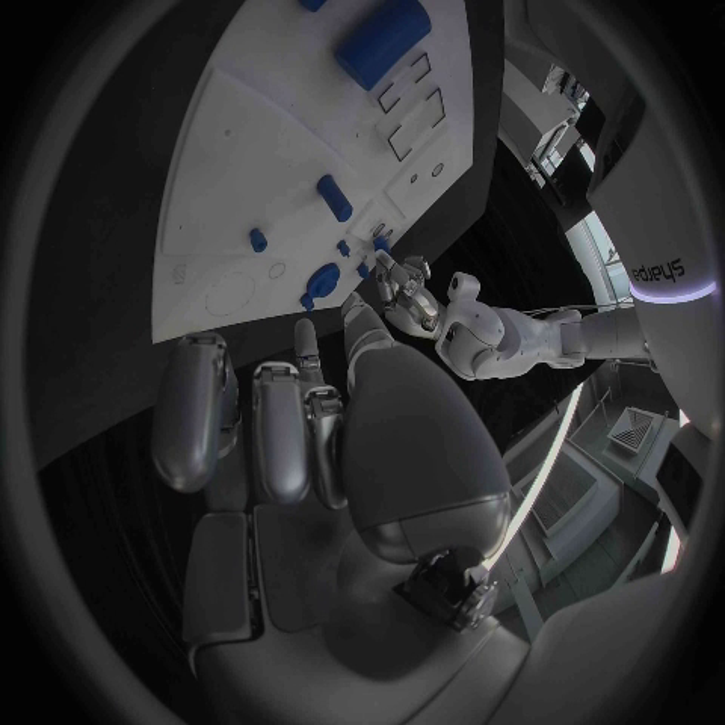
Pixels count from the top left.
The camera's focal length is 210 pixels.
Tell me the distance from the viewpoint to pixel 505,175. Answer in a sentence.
I'd estimate 975 millimetres.
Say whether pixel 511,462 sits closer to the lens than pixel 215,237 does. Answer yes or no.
no
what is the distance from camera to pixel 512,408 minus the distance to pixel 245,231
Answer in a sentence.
That's about 989 millimetres.
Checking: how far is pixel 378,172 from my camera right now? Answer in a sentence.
That's 198 millimetres.
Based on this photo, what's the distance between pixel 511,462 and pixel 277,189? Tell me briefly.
Just about 2969 millimetres.
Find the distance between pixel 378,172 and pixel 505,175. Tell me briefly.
Around 1557 millimetres, point to point.
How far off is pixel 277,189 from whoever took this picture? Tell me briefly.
132 millimetres or so.
